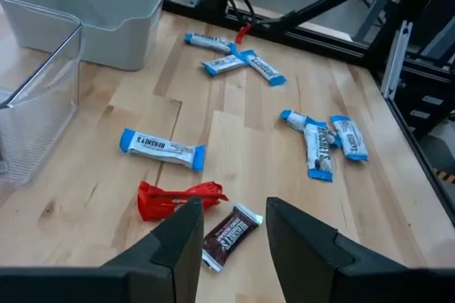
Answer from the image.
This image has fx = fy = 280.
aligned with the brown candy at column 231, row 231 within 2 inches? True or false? false
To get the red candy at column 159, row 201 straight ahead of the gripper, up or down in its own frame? down
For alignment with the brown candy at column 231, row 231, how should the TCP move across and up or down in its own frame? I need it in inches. right: 0.4 inches, down: 3.7 inches
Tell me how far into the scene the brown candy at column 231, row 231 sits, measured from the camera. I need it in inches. roughly 10.2 inches
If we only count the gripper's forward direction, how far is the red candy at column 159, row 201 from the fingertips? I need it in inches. roughly 5.0 inches
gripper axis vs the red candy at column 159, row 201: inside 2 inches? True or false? false
